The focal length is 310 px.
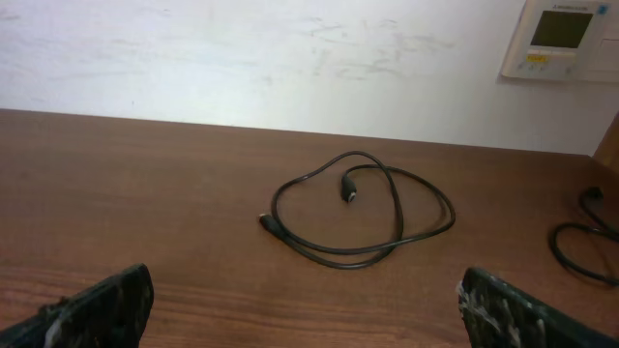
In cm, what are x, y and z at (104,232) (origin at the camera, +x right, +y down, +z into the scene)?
(-22.5, 6.7, 34.8)

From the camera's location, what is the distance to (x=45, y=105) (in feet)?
2.04

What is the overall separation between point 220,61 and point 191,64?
0.05m

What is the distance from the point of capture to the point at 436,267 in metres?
0.34

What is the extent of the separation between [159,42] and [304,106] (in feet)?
0.93

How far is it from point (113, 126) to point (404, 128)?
1.838ft

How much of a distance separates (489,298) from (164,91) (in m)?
0.64

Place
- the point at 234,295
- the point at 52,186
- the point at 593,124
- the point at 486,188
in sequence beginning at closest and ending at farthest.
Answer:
the point at 234,295 < the point at 52,186 < the point at 486,188 < the point at 593,124

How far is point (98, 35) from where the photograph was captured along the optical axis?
0.55m

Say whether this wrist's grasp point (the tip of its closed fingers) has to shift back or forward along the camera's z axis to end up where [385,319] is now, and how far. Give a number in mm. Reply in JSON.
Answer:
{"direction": "forward", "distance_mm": 184}

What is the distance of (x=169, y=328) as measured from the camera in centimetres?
25.7

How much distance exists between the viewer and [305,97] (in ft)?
1.95

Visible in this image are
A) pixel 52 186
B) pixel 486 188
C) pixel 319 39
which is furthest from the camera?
pixel 319 39

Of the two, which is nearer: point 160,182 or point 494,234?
point 494,234

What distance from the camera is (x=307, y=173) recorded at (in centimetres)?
49.2

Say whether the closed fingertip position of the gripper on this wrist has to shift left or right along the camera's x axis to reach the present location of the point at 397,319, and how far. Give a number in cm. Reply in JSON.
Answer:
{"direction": "right", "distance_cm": 8.2}

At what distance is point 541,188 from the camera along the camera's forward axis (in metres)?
0.51

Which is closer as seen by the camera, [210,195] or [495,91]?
[210,195]

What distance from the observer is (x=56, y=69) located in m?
0.58

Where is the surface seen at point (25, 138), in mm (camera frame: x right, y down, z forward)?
(-475, -57, 525)

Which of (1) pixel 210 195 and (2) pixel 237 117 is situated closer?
(1) pixel 210 195

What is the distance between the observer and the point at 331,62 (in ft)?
1.84

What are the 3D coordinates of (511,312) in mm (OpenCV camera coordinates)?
(48, 33, 73)

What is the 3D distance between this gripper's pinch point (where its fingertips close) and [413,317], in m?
0.23

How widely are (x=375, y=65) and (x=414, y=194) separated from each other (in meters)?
0.25

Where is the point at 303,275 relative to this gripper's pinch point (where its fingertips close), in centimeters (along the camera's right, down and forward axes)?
(-0.3, 6.9, 22.0)

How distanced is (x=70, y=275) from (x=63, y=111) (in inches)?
18.84
